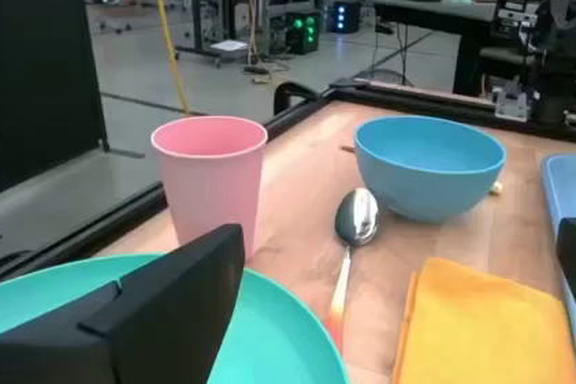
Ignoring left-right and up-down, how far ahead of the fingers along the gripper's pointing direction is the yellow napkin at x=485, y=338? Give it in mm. Still 138 mm.
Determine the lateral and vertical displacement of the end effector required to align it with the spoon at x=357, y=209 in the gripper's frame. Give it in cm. To line the gripper up with the spoon at x=357, y=209 in its own frame, it should move 1.0 cm left and 13.1 cm down.
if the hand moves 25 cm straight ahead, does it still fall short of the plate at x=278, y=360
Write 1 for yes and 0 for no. 0
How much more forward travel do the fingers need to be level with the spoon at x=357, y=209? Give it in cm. Around 27.5 cm forward.
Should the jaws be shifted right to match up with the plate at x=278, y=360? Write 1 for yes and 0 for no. 0
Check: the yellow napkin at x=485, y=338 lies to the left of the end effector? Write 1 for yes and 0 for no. 0
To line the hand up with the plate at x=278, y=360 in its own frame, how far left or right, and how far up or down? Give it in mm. To center the plate at x=278, y=360 on the tool axis, the gripper moves 57 mm left and 147 mm down.
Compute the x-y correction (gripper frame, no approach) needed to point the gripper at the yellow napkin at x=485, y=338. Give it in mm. Move the gripper 74 mm right and 158 mm down.
